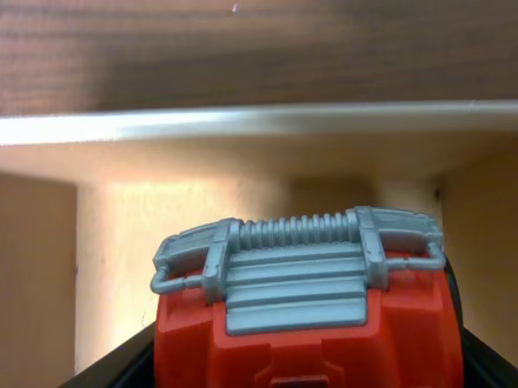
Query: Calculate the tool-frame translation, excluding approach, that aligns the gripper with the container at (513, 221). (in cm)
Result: right 5.6 cm, up 2.5 cm
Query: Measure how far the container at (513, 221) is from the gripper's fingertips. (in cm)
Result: 6.5 cm
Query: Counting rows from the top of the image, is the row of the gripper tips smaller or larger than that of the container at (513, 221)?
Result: larger
